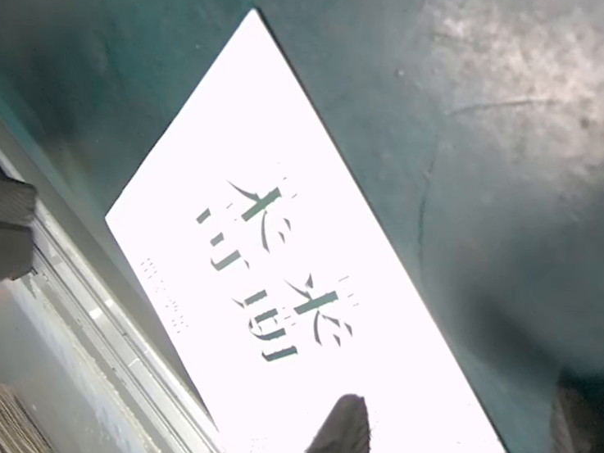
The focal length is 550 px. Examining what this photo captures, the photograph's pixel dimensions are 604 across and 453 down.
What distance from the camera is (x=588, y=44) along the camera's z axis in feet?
0.21

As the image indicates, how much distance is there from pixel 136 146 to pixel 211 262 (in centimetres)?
4.1

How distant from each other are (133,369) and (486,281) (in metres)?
0.22

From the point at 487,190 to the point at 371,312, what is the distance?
1.93 inches

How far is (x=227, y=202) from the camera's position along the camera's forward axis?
0.16m

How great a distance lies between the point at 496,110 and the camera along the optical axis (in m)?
0.08

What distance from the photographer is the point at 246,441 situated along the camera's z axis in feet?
0.72

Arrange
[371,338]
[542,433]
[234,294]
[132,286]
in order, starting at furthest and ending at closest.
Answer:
[132,286] > [234,294] > [371,338] > [542,433]

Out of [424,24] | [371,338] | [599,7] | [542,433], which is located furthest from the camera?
[371,338]

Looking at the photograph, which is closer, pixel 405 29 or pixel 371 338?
pixel 405 29

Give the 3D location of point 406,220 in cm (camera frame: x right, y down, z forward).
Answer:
(2.1, -0.1, 10.7)

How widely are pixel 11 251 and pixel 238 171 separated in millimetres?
130

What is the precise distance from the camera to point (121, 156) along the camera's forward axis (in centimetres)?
19.7

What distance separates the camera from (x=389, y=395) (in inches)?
5.45

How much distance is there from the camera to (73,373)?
38.8 centimetres

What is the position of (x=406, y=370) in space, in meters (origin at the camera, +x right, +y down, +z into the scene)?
(0.025, 0.030, 0.129)

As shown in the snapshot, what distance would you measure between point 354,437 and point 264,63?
0.07 metres

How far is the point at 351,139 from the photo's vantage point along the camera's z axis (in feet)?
0.36

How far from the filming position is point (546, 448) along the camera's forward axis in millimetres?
106

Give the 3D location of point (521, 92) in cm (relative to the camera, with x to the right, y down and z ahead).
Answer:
(3.2, -1.8, 7.5)

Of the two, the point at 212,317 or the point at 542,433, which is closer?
the point at 542,433

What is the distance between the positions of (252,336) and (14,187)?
11.8 centimetres
